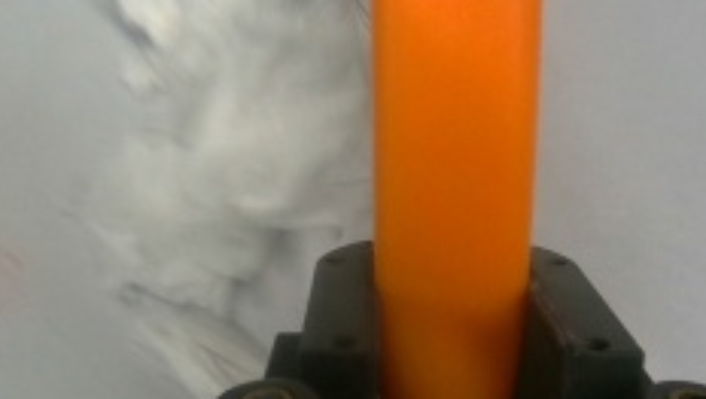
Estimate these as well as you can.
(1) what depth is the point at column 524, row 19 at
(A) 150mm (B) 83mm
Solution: B
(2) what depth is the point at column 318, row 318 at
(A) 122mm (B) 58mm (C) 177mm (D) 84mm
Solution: D
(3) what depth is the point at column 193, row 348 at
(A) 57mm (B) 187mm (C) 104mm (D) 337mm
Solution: B
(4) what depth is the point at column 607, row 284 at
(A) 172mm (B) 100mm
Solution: A
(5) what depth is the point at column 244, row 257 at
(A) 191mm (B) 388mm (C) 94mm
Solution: A
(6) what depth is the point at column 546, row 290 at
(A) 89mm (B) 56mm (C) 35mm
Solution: A
